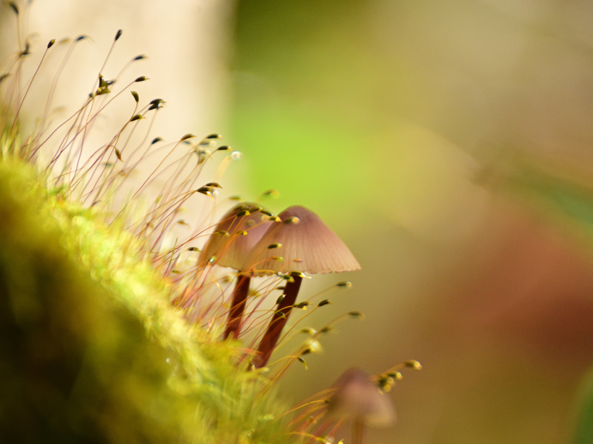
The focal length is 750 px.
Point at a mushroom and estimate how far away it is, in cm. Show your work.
Location: (294, 262)
Edge pixels: (255, 365), (315, 215)
Apparent size = √((315 − 255)² + (365 − 215)²) = 162 px
Actual size ≈ 2.7 cm
Depth = focal length × actual size ÷ apparent size = 750 × 2.7 ÷ 162 = 12.5 cm
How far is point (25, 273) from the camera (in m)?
0.081
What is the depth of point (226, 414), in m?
0.090
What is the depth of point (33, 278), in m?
0.082
